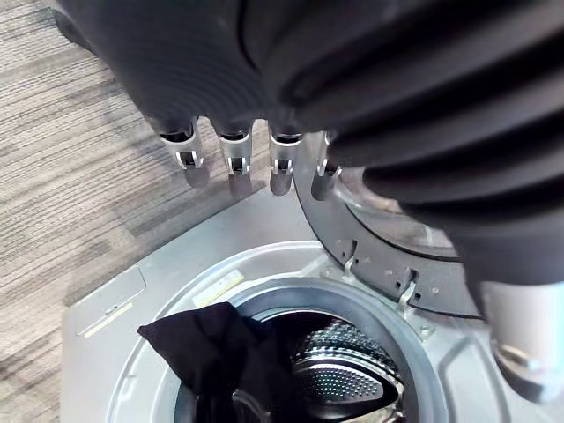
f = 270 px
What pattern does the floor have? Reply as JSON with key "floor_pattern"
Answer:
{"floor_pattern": "streaky stripes"}
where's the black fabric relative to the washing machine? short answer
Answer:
partly in the drum, hanging over the opening's edge
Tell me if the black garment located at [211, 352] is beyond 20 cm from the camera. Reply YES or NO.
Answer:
YES
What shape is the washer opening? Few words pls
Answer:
round
